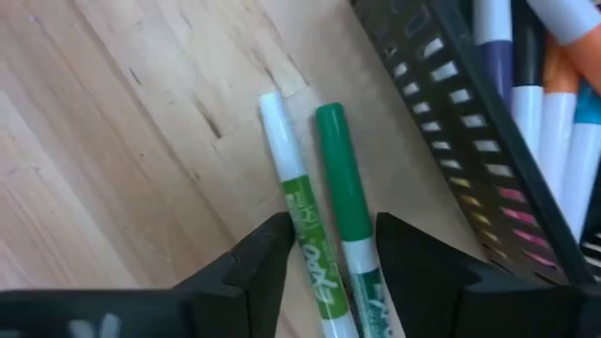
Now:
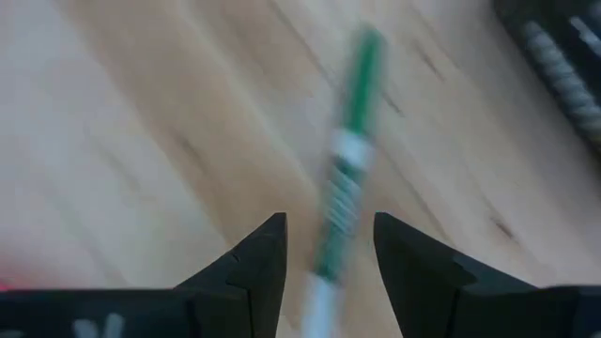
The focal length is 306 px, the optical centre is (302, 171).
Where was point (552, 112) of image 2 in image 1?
[415, 138]
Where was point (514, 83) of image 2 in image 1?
[369, 95]
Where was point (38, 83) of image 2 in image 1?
out of view
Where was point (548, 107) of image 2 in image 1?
[411, 131]
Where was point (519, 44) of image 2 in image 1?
[373, 44]
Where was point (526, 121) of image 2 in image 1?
[379, 148]
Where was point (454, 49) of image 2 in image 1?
[290, 42]
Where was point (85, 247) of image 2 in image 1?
out of view
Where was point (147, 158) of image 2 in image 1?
out of view
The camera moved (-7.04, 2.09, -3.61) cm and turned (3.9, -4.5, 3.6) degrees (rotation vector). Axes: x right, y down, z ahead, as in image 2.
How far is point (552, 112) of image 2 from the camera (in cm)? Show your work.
Match in image 1: (415, 138)
Lens distortion: small
Corrected for the turn = (415, 138) rotated by (-3.9, 4.5, -3.6) degrees = (441, 150)
Disparity in x = 441 - 552 = -111 px
Pixels from centre = 441 - 302 = 139 px
Depth = (focal length · move right - pixels from centre · move ahead) / disparity = (306 · (-7.04) - 139 · (-3.61)) / (-111) = (-2154.24 - (-501.79)) / (-111) = -1652.45 / (-111) = 14.9 cm
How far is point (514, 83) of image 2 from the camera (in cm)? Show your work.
Match in image 1: (369, 95)
Lens distortion: small
Corrected for the turn = (369, 95) rotated by (-3.9, 4.5, -3.6) degrees = (389, 111)
Disparity in x = 389 - 514 = -125 px
Pixels from centre = 389 - 302 = 87 px
Depth = (focal length · move right - pixels from centre · move ahead) / disparity = (306 · (-7.04) - 87 · (-3.61)) / (-125) = (-2154.24 - (-314.07)) / (-125) = -1840.17 / (-125) = 14.7 cm
